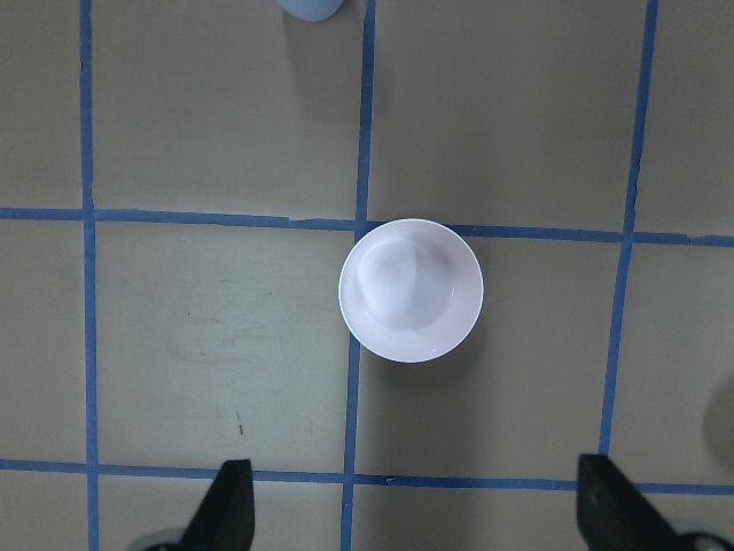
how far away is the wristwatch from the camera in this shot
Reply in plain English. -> The camera can't see the wristwatch from here.
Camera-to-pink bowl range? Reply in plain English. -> The depth is 47.9 centimeters.
